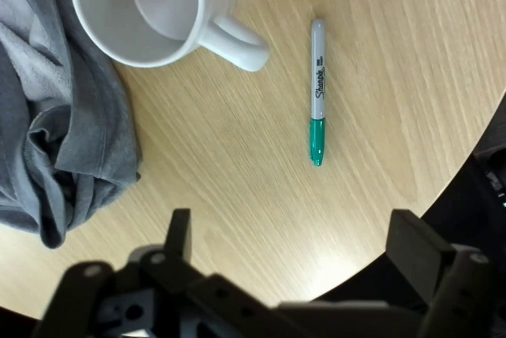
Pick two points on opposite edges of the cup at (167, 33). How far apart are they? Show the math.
Real size ≈ 12.0 cm
Edges: (86, 31), (260, 36)
Size in pixels = √((260 - 86)² + (36 - 31)²) = 174 px
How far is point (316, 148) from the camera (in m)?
0.354
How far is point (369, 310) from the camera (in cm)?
9.4
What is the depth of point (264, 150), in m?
0.374
